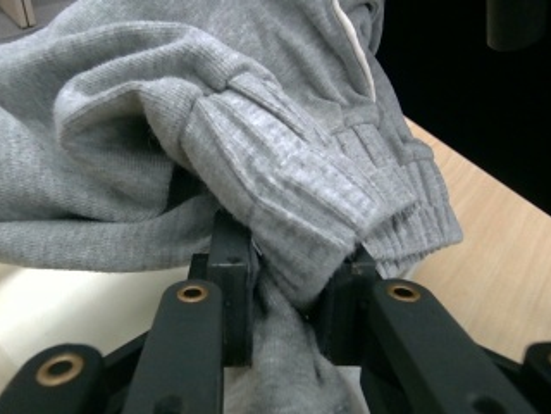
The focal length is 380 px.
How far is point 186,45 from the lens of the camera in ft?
0.296

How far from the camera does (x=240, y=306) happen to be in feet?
0.257

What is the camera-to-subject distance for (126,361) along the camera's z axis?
6.4 centimetres

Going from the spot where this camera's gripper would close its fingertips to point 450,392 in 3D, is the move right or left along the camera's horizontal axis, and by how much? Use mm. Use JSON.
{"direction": "right", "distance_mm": 23}

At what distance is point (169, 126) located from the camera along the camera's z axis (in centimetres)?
8.5

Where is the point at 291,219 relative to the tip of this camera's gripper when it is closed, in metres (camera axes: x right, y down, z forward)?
(0.003, -0.005, -0.031)

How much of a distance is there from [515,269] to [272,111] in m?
0.368

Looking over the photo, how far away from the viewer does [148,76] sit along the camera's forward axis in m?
0.091

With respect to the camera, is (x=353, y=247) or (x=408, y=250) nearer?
(x=353, y=247)

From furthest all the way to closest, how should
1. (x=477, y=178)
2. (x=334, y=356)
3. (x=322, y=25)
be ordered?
(x=477, y=178) → (x=322, y=25) → (x=334, y=356)

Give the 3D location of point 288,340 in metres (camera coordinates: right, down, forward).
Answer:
(0.003, 0.030, 0.085)

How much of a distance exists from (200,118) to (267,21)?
72mm

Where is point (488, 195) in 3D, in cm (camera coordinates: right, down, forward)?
(23.1, -1.2, 42.7)

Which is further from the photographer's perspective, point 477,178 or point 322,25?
point 477,178

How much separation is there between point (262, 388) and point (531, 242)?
1.361ft

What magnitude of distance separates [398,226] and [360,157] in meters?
0.032

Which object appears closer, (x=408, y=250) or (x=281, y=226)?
(x=281, y=226)

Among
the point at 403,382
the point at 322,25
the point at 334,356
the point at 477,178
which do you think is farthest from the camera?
the point at 477,178

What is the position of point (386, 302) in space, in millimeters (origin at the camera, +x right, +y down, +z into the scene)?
(20, 17, 70)

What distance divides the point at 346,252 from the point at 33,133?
0.089 m

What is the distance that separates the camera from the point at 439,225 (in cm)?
16.8

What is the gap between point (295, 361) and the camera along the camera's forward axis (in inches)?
3.25

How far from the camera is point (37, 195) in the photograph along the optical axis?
9.0 cm

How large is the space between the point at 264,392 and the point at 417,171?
127 mm

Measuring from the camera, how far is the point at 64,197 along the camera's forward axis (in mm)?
91

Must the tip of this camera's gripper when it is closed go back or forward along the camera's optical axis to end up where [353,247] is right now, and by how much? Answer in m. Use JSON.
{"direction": "back", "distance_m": 0.027}

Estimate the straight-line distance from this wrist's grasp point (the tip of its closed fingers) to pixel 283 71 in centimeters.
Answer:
6.4
